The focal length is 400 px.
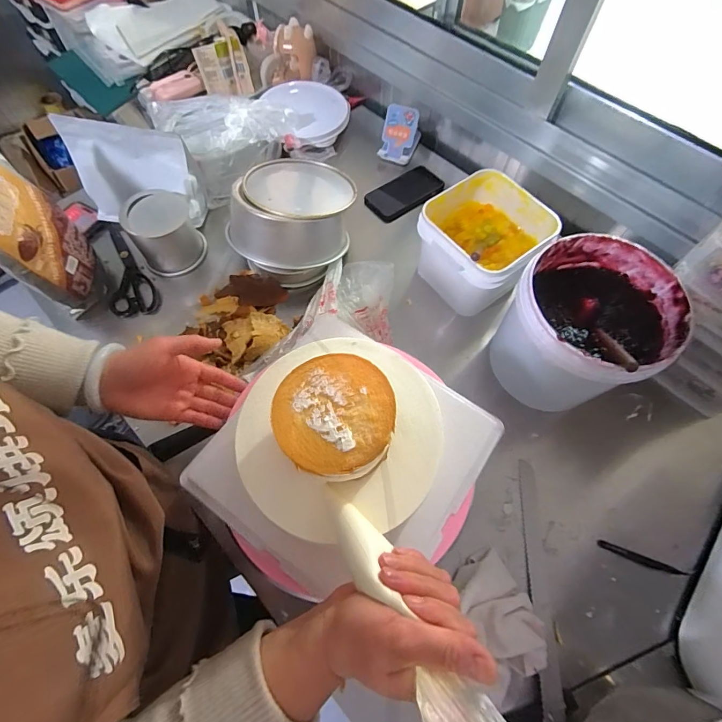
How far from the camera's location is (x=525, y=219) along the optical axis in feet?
2.138

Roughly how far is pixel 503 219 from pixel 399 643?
639 millimetres

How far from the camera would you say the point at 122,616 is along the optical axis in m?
0.270

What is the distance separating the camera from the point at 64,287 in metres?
0.594

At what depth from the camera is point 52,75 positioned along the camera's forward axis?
1400 mm

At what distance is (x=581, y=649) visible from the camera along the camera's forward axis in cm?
49.7

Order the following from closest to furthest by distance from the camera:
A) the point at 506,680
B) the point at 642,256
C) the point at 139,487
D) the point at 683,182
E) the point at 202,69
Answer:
the point at 139,487 → the point at 506,680 → the point at 642,256 → the point at 683,182 → the point at 202,69

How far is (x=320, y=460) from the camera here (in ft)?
0.979

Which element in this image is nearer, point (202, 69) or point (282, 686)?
point (282, 686)

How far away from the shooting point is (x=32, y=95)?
1.427 m

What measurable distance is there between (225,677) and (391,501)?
0.181 metres

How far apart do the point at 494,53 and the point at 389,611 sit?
818 mm

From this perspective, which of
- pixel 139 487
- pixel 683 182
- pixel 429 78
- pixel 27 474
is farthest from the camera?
pixel 429 78

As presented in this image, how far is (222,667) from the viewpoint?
1.009ft

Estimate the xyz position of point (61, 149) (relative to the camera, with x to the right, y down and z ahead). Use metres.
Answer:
(-0.929, -0.656, 1.232)

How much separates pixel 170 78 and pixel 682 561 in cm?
130.0

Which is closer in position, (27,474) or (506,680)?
(27,474)

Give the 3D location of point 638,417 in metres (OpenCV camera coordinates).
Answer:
(0.434, 0.088, 0.621)

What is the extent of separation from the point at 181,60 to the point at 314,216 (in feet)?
2.139

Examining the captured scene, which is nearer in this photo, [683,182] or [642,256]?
[642,256]

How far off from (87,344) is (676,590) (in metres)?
0.773

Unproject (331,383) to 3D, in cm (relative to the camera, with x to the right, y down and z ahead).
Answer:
(-2.4, 1.8, 32.4)

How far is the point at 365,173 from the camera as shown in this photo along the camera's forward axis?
86.3 centimetres
